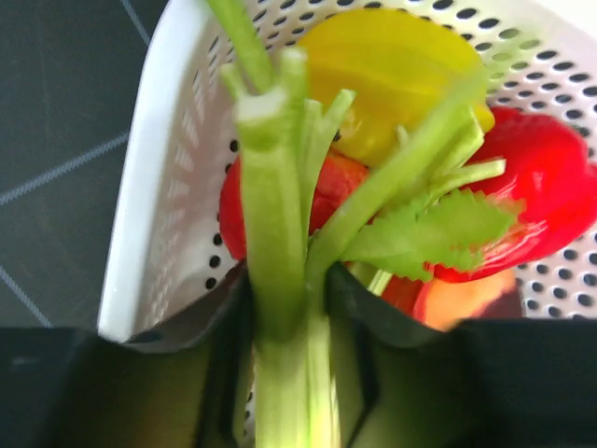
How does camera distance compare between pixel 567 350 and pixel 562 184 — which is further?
pixel 562 184

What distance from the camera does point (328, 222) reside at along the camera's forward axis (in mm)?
130

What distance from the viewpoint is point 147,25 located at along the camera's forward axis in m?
0.16

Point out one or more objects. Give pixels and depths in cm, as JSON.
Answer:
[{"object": "green stalk", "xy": [275, 205], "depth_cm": 10.5}]

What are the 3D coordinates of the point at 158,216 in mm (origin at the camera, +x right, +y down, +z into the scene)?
(-43, -3, 111)

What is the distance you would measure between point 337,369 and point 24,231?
5.88 inches

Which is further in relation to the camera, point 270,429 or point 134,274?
point 270,429

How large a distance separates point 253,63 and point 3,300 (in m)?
0.16

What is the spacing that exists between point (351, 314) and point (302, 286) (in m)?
0.03

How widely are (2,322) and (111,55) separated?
0.13 meters

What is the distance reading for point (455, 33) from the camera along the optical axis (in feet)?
0.46

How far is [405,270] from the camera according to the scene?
0.14 m

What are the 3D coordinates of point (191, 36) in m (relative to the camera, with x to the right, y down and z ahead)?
(-0.029, -0.051, 0.098)

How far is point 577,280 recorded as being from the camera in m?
0.19

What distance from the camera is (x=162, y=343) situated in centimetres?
6.8

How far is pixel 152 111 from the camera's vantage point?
3.83 inches

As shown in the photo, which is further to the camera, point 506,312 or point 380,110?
point 506,312

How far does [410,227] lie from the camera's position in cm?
12.9
